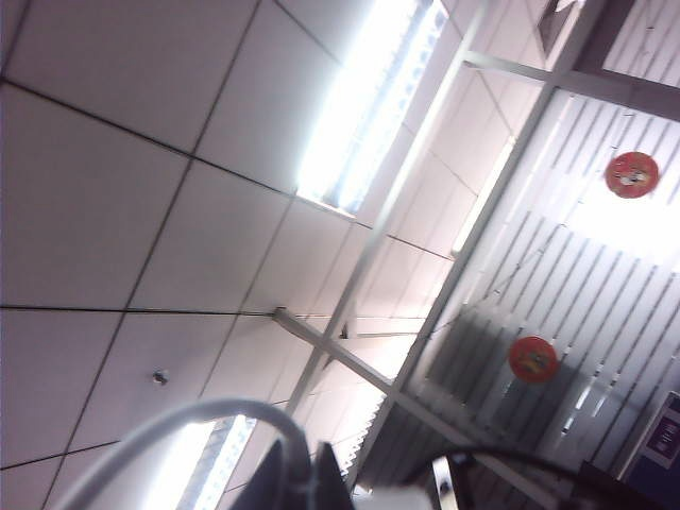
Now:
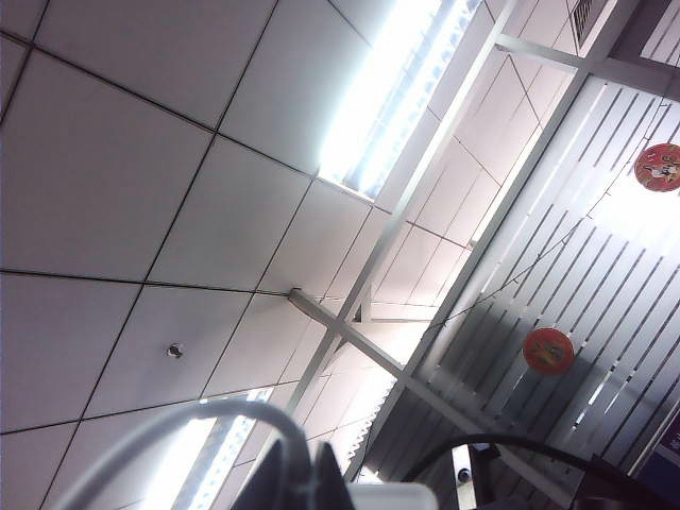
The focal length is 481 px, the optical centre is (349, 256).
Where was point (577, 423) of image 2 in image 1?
[566, 429]
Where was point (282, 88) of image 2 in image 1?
[257, 111]
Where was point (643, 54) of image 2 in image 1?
[605, 67]
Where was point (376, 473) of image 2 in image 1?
[370, 491]
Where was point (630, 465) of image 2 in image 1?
[619, 470]
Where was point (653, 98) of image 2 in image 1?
[618, 108]
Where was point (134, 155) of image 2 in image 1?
[111, 184]
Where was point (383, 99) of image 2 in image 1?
[358, 117]
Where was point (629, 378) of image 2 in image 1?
[613, 383]
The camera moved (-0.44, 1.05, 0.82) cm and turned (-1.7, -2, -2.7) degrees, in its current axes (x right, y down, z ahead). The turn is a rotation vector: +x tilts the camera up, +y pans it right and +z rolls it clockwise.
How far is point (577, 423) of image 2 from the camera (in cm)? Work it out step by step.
Match in image 1: (566, 429)
Lens distortion: small
Corrected for the turn = (566, 429) rotated by (1.7, 2, 2.7) degrees = (576, 426)
Parallax in y = 426 - 423 = 3 px, too small to triangulate
Depth ≈ 164.8 cm
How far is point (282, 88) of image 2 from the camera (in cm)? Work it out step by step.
Match in image 1: (257, 111)
Lens distortion: small
Corrected for the turn = (257, 111) rotated by (1.7, 2, 2.7) degrees = (281, 92)
Parallax in y = 92 - 88 = 4 px, too small to triangulate
Depth ≈ 164.8 cm
